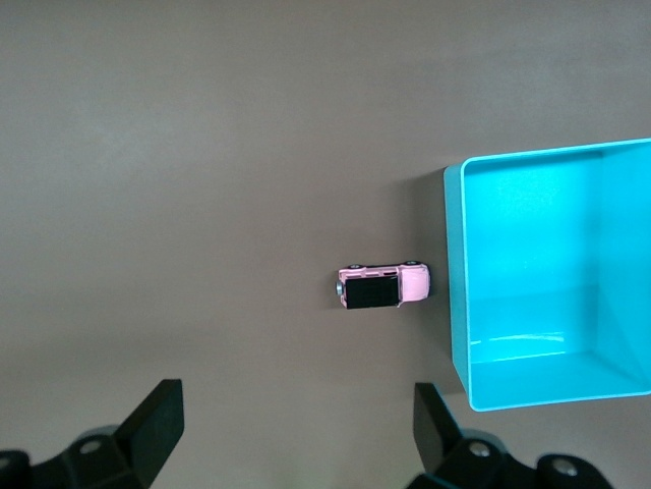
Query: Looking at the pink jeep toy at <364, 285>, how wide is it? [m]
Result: That'd be about 0.054 m.
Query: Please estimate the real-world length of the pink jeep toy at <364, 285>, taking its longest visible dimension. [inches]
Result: It comes to about 5.0 in.
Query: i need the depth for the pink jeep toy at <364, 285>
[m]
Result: I'd say 0.530 m.
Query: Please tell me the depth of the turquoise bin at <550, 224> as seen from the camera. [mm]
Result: Somewhere near 559 mm.
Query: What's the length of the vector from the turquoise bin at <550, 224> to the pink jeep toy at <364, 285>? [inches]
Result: I get 11.2 in.
